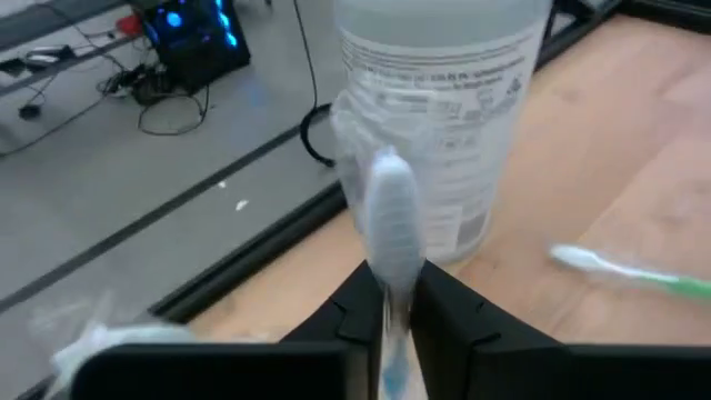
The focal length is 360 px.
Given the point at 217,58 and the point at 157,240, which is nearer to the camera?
the point at 157,240

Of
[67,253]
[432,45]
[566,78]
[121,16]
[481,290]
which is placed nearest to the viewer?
[432,45]

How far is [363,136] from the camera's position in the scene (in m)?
0.20

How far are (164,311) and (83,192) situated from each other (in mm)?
1799

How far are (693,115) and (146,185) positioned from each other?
72.20 inches

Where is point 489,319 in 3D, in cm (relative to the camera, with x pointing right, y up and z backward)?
(2.4, -2.1, -6.6)

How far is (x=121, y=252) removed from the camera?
140.2cm

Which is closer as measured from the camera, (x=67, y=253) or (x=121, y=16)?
(x=67, y=253)

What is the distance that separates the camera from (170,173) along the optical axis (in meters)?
1.67

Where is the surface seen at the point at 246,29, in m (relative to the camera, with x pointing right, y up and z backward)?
(-0.802, 1.243, -2.554)

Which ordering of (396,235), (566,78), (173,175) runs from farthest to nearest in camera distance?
(173,175) > (566,78) > (396,235)

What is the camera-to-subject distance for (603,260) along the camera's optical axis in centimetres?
26.7

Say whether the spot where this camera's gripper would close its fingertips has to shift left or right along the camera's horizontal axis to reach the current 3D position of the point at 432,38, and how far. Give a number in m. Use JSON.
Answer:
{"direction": "right", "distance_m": 0.019}

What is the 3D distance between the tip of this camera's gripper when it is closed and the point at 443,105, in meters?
0.09

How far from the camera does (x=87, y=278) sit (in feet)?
4.41

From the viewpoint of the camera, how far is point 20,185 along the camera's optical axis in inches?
69.09

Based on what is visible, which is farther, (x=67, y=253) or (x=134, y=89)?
(x=134, y=89)

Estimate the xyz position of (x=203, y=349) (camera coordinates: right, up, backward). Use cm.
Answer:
(-1.5, -1.5, -3.6)

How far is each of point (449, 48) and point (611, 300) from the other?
222 mm

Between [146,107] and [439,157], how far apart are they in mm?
2329

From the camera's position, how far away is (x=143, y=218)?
4.938ft

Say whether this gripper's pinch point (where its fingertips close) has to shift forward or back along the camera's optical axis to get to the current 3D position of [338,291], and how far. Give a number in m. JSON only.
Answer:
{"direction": "back", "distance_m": 0.030}

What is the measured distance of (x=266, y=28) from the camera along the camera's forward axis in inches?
99.48

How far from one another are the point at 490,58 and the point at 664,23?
499 mm

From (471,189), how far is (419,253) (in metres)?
0.15

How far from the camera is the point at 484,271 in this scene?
27.8cm

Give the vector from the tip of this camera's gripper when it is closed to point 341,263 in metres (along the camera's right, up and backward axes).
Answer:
(-0.024, -0.030, -0.187)
